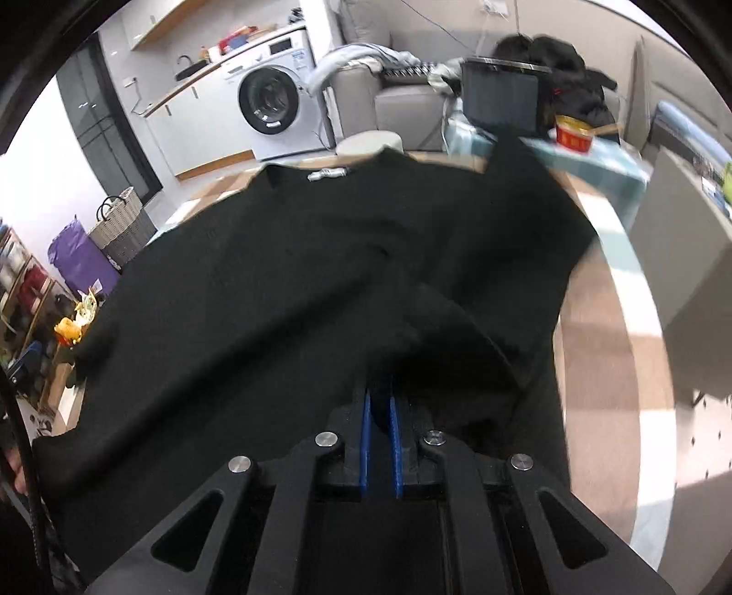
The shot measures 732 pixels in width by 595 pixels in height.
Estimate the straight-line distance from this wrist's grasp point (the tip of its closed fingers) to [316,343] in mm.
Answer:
71

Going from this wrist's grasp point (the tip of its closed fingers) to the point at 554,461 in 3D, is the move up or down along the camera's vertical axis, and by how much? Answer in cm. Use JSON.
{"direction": "down", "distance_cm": 4.3}

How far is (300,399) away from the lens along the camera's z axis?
0.162m

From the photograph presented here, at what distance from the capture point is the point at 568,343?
6.41 inches

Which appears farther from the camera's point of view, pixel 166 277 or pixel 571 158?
pixel 571 158

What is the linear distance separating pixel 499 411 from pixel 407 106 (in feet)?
4.541

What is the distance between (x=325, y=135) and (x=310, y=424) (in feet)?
5.913

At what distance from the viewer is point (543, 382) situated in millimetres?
144

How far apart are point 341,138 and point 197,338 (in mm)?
1771

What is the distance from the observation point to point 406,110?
1.067 metres

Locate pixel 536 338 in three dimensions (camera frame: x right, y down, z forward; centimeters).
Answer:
(9.6, 1.4, 15.0)

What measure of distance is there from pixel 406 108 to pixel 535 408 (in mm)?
1383

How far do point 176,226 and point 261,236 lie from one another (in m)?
0.233

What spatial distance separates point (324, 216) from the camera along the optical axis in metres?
0.262

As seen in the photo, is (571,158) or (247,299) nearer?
(247,299)

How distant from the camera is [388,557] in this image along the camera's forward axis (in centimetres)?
10.1

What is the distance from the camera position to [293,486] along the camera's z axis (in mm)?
59

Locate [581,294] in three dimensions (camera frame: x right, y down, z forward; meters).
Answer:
(0.164, -0.018, 0.182)

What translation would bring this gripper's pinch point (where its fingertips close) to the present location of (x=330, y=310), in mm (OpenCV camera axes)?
(-34, -40, 65)

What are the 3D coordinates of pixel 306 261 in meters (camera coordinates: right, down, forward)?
(-0.059, -0.045, 0.226)

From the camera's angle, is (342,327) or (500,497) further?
(342,327)

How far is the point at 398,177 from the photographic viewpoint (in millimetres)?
281

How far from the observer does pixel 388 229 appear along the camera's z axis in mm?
229

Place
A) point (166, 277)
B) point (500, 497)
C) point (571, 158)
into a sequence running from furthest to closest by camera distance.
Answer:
point (571, 158)
point (166, 277)
point (500, 497)

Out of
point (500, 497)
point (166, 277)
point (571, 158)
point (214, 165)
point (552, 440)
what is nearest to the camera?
point (500, 497)

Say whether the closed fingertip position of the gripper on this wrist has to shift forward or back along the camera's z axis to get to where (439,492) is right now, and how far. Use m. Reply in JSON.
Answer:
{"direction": "back", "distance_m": 0.063}

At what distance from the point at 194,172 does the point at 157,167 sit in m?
0.489
